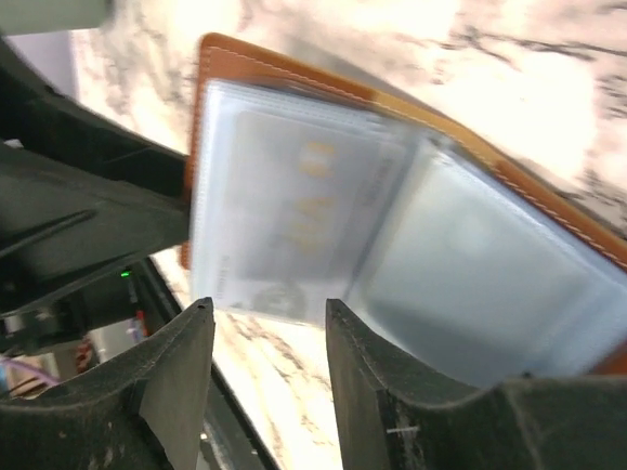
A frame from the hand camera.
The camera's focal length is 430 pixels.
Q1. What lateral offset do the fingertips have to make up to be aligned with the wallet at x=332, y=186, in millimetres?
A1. 21 mm to the right

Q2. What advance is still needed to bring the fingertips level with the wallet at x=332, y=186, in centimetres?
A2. 2.0 cm

